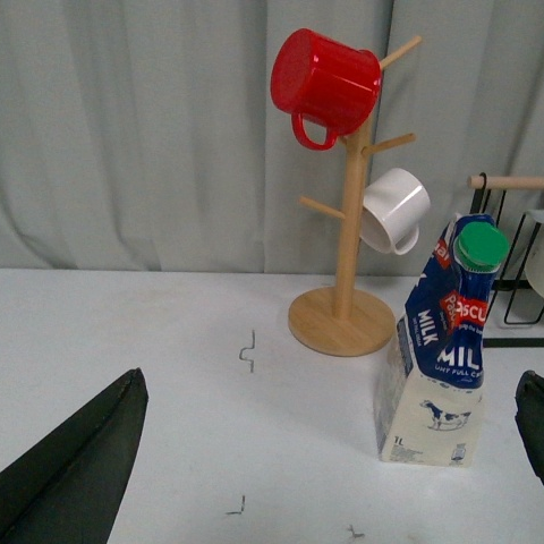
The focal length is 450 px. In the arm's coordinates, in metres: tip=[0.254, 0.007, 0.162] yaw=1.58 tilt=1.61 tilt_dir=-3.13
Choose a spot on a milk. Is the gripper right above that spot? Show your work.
Milk: pixel (444, 353)
Where the gripper would land: below the picture
Offset right in the picture ≈ 0.104 m
Offset up in the picture ≈ 0.165 m
Picture right, in the arm's axes = (cos(yaw), sin(yaw)) = (cos(1.58), sin(1.58)) = (-0.009, 1.000)
Picture up, in the arm's axes = (-sin(yaw), cos(yaw)) = (-1.000, -0.009)
Move = offset right × picture right + offset up × picture up = 0.104 × (-0.009, 1.000) + 0.165 × (-1.000, -0.009) = (-0.166, 0.103) m
Goal = tip + move = (0.254, 0.007) + (-0.166, 0.103) = (0.088, 0.110) m
Distance to move = √((-0.166)² + 0.103²) = 0.195 m
Lined up (within 0.02 m)? 0.195 ≥ 0.02, so no
